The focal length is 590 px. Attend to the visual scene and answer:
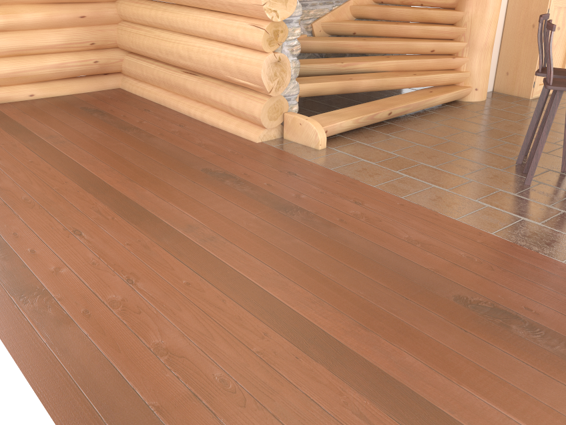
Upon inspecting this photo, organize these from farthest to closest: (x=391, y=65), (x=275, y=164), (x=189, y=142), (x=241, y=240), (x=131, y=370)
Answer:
(x=391, y=65) → (x=189, y=142) → (x=275, y=164) → (x=241, y=240) → (x=131, y=370)

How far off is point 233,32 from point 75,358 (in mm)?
3955

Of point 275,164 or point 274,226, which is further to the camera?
point 275,164

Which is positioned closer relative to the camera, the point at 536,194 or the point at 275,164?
the point at 536,194

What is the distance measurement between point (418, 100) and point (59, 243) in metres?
4.59

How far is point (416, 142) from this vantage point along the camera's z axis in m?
6.13

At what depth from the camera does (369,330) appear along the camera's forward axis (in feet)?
10.1

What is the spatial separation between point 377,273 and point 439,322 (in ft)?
1.87

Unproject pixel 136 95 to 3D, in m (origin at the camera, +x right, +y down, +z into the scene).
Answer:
(-1.91, -1.53, 7.72)

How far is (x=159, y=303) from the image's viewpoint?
328 cm

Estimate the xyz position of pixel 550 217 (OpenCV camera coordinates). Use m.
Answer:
(2.02, 0.04, 4.46)

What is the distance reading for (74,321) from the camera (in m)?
3.11

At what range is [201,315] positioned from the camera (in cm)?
319

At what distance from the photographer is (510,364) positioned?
2.86 meters

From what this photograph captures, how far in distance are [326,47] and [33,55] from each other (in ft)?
11.9

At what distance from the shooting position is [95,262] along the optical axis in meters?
3.68

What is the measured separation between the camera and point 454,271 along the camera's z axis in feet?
12.1

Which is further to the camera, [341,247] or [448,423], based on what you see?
[341,247]

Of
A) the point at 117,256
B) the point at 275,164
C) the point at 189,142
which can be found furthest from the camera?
the point at 189,142

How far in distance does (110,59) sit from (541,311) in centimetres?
643

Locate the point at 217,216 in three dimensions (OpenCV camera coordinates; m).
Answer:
(-0.48, 0.03, 4.35)

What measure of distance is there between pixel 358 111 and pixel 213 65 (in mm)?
1626

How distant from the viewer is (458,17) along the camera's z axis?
752 cm
